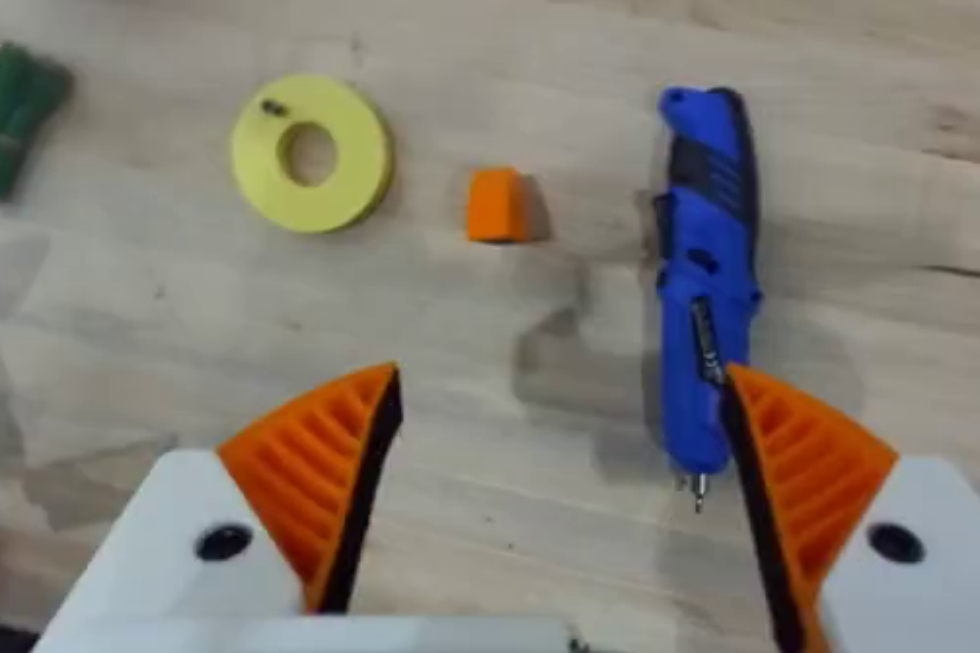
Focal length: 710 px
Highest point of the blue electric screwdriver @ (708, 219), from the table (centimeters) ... 4.4
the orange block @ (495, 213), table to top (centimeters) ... 9.0
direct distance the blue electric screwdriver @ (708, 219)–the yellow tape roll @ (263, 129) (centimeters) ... 25.4
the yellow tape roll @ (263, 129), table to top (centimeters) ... 2.4
